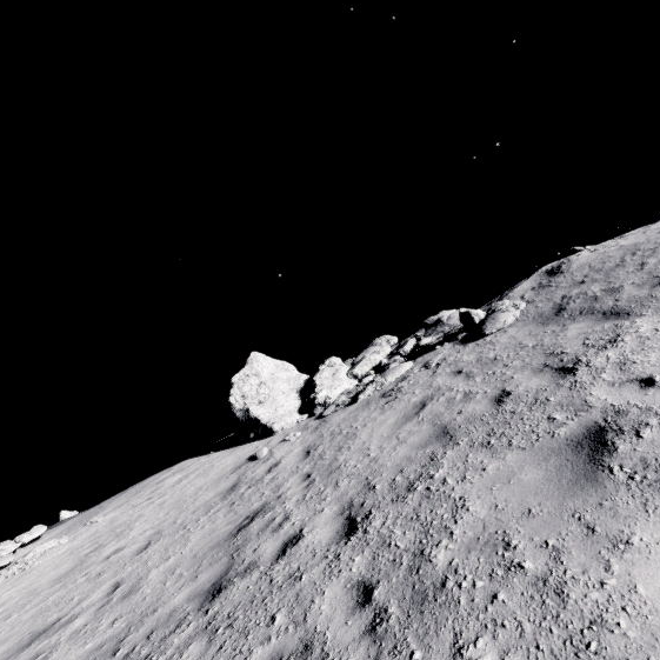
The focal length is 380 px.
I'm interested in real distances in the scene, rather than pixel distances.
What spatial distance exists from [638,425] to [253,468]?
339 inches

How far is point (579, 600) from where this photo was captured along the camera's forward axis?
8.66ft

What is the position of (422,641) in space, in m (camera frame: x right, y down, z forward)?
(0.72, 2.45, 2.95)

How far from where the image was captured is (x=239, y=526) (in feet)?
23.1

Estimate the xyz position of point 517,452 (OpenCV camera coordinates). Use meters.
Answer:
(2.29, 1.52, 4.72)

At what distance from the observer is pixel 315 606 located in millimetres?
3908

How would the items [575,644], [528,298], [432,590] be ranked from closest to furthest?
[575,644]
[432,590]
[528,298]

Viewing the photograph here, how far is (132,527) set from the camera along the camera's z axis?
9.88 metres

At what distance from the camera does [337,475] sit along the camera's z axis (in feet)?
23.3

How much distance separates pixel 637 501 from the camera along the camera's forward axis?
3154 mm

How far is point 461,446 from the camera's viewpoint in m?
5.62

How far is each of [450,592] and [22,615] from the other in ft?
29.6

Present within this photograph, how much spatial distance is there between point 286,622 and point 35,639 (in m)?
5.65

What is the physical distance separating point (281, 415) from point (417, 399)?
580 centimetres

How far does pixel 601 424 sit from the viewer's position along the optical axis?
4.36m

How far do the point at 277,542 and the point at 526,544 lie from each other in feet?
12.3

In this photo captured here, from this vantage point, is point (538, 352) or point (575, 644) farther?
point (538, 352)

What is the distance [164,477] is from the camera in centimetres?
1402

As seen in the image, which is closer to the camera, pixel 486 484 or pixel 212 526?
pixel 486 484

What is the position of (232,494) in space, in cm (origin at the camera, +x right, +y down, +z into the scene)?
(-239, 403, 898)

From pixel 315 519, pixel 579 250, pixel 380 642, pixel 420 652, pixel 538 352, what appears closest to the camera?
pixel 420 652

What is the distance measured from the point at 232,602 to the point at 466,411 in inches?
183

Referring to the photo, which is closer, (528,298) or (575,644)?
(575,644)
